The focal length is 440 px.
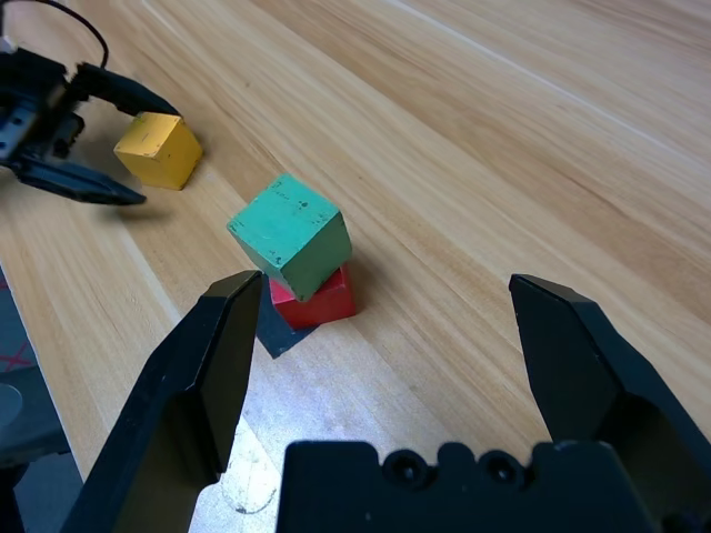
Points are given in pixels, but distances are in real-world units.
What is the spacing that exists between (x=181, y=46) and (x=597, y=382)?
487mm

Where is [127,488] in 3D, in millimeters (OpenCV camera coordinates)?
(-32, 32, 62)

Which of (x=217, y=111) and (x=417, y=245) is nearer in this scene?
(x=417, y=245)

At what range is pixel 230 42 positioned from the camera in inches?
16.95

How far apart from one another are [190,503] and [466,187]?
0.248 meters

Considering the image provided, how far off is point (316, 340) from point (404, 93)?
208 millimetres

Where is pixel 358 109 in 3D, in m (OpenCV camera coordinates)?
(0.008, -0.123, 0.344)

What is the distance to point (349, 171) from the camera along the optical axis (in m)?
0.313

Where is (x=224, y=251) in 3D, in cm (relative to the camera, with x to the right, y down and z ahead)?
(-8.5, -1.0, 30.0)

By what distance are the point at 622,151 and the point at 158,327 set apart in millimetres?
317

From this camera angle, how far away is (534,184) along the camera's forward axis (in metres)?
0.276

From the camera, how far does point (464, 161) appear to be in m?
0.296

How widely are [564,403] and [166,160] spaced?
30.9 centimetres

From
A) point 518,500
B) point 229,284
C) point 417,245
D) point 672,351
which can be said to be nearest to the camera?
point 518,500

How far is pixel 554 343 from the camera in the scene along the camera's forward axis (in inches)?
4.07

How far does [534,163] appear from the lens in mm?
284

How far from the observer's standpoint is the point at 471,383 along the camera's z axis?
0.225m

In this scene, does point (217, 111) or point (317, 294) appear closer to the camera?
point (317, 294)

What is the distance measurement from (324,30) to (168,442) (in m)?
0.418

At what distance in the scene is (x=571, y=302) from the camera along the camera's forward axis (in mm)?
100

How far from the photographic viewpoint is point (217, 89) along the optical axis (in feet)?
1.297

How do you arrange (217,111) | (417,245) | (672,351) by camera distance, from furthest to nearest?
(217,111), (417,245), (672,351)

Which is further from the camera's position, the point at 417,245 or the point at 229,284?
the point at 417,245
